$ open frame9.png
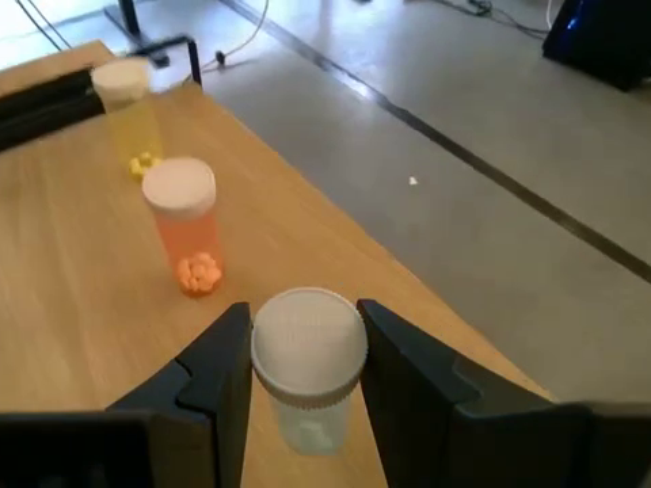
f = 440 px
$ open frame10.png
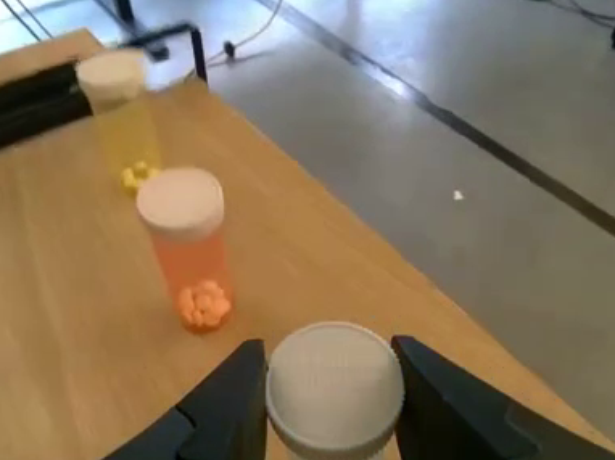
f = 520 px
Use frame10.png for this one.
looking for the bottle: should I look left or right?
Left
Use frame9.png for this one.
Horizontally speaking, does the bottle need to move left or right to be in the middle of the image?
Right
